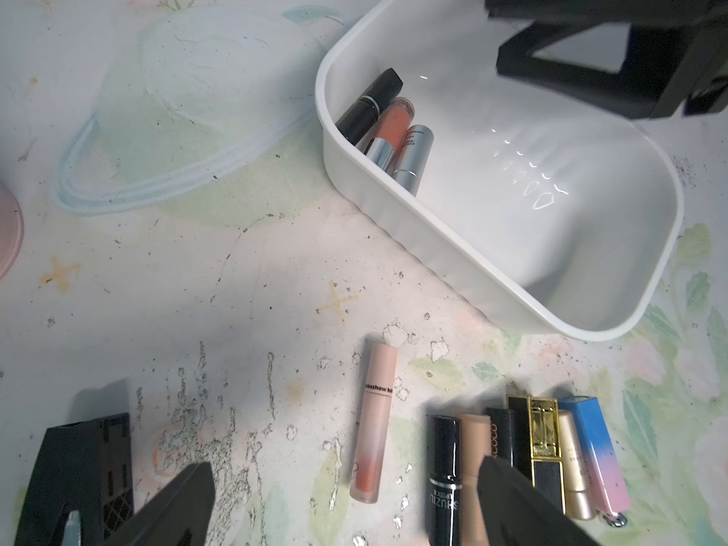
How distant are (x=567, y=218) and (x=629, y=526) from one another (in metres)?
0.23

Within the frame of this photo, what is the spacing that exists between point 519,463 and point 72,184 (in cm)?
36.1

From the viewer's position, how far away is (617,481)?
21.7cm

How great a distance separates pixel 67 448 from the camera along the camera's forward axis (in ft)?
0.48

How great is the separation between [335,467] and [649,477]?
0.812 feet

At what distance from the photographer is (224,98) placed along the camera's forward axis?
249 millimetres

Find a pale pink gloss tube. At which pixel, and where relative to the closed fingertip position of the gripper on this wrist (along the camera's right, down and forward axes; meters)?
[373, 425], offset (0.012, 0.038, 0.106)

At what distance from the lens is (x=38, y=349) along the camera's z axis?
0.18 metres

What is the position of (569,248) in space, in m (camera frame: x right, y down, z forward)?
(0.177, -0.019, 0.280)

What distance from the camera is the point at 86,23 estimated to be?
24.1 centimetres

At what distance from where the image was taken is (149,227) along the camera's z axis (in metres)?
0.21

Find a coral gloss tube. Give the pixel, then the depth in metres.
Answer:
[393, 128], 0.243 metres

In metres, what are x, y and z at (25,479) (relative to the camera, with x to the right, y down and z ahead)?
(-0.198, 0.113, 0.159)

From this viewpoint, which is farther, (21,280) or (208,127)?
(208,127)

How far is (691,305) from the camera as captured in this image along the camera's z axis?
296 millimetres

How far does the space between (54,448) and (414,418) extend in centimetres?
21.3

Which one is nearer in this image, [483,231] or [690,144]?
[483,231]

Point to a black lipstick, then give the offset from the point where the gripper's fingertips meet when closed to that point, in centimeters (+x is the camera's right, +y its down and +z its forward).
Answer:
[369, 106], offset (0.9, -17.5, 15.3)

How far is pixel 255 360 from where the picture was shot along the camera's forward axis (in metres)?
0.20

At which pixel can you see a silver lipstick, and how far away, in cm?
[413, 152], 24.3 cm

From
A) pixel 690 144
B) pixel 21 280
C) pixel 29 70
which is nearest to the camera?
pixel 21 280
